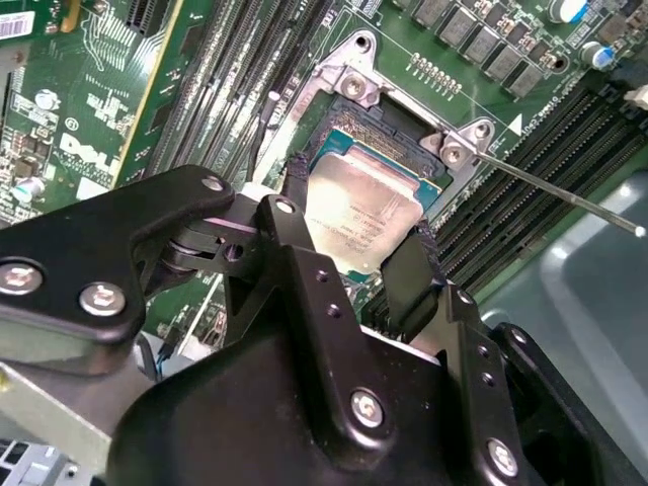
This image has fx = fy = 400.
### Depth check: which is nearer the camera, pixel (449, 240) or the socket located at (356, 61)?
socket located at (356, 61)

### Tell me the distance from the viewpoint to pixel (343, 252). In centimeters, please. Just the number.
15.3

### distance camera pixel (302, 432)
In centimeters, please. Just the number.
6.1

